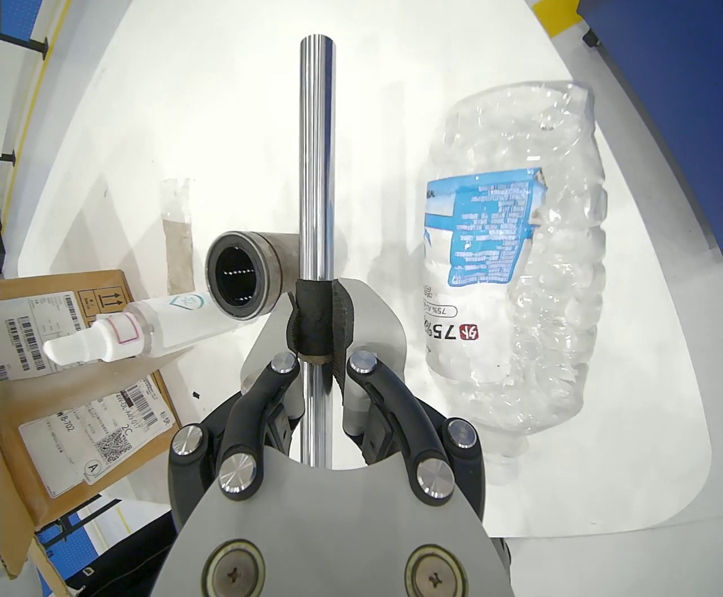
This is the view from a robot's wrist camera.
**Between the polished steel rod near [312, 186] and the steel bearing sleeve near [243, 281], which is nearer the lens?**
The polished steel rod.

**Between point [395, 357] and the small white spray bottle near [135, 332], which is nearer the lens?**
Point [395, 357].

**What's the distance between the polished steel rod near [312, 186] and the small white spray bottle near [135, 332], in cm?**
About 14cm.

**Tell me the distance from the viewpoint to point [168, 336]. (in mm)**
About 176mm.

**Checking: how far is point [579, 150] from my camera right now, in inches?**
About 3in.

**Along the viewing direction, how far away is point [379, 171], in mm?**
About 176mm.

